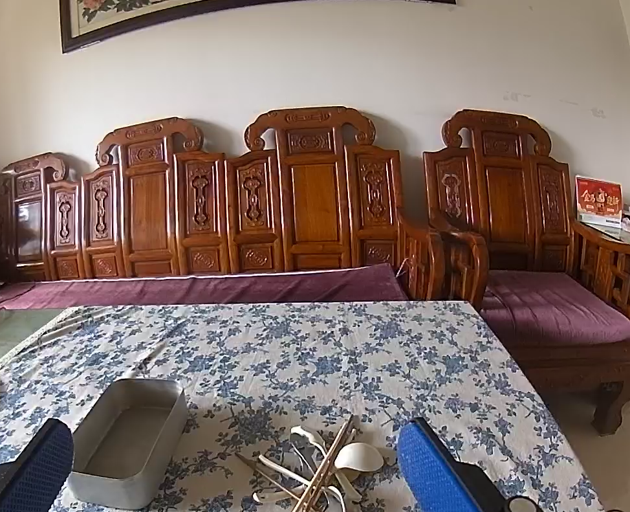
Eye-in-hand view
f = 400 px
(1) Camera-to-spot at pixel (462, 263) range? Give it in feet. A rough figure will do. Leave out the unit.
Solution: 4
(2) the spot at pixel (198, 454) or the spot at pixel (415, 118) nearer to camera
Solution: spot at pixel (198, 454)
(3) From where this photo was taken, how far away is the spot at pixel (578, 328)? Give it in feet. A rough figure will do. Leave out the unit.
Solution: 3
